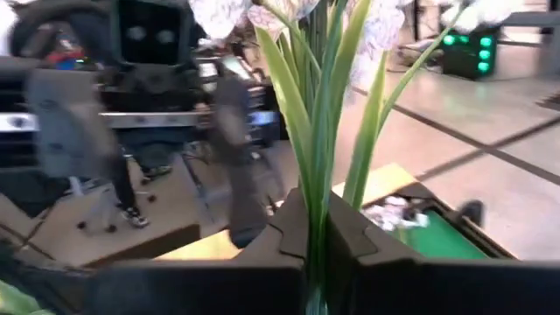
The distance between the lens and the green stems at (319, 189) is 0.09 meters.
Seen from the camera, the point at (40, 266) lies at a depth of 0.44 meters.
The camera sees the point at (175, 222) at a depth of 2.18 meters.
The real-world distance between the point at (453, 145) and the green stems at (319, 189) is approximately 2.38 meters.
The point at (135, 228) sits 2.24 meters from the camera.
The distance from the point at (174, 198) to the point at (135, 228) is 0.38 meters.
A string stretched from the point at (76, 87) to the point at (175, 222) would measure 2.21 meters.
